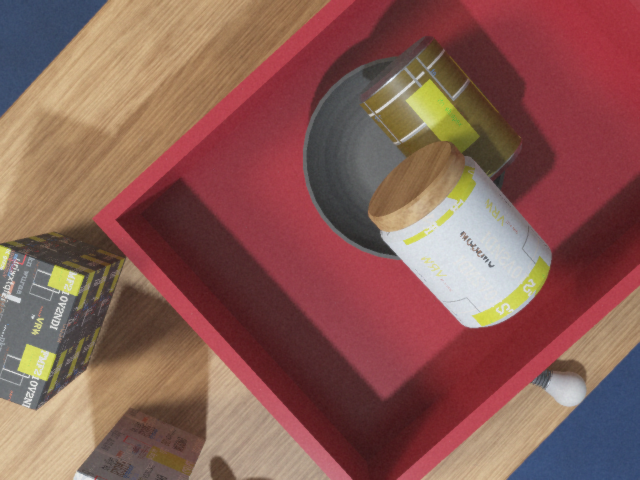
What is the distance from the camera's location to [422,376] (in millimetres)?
984

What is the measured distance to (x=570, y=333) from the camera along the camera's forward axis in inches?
34.00

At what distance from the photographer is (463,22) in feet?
3.17

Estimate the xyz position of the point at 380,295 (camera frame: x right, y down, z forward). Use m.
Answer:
(0.050, 0.045, 0.980)

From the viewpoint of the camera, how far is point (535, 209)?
97.5 cm

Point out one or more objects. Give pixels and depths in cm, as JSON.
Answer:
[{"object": "can", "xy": [438, 108], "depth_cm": 86.2}, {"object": "box", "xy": [50, 313], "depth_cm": 81.4}]

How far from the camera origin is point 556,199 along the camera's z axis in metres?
0.97

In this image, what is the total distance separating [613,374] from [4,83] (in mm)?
989

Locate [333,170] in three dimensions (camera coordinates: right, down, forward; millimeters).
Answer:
(11, -56, 961)

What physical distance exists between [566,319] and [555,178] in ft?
0.46

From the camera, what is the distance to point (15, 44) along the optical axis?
1742 millimetres

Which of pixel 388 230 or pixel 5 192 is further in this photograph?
pixel 5 192

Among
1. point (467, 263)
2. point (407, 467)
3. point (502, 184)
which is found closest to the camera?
point (467, 263)

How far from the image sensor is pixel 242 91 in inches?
33.67

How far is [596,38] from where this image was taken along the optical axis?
967 mm

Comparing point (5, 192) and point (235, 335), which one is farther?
point (5, 192)

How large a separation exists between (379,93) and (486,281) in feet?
0.52

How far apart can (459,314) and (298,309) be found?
0.578 ft
